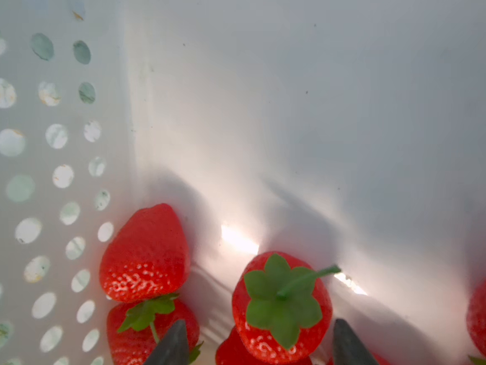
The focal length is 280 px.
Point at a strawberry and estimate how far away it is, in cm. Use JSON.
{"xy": [145, 258], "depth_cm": 12.9}
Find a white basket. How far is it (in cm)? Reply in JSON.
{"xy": [368, 99], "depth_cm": 11.0}
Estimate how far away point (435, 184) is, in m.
0.111
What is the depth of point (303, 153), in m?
0.122
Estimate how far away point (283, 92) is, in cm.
11.8
